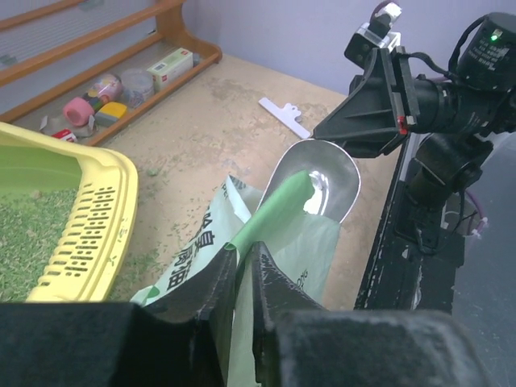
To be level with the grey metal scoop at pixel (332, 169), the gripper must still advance 15 centimeters.
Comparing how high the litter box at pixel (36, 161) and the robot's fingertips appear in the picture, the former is higher.
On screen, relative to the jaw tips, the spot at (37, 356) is lower.
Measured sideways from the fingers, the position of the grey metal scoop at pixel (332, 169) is 8 centimeters to the right.
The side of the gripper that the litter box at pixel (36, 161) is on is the left.
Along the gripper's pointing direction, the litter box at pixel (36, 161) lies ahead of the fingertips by 26 centimeters.
